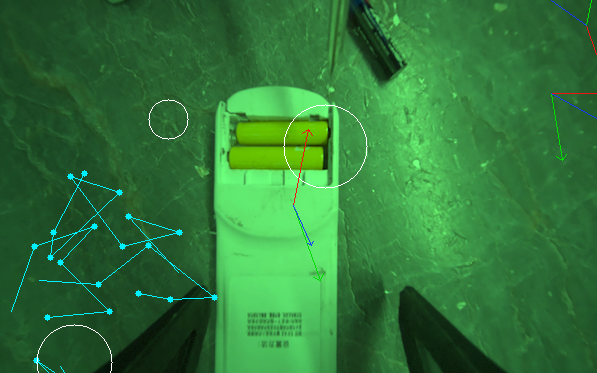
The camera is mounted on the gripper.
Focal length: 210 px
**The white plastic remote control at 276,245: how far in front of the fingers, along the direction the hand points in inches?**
0.4 inches

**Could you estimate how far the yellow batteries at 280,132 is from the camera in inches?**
3.7 inches

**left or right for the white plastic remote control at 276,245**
left

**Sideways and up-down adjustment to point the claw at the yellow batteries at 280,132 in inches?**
0.3 inches to the left and 2.5 inches up

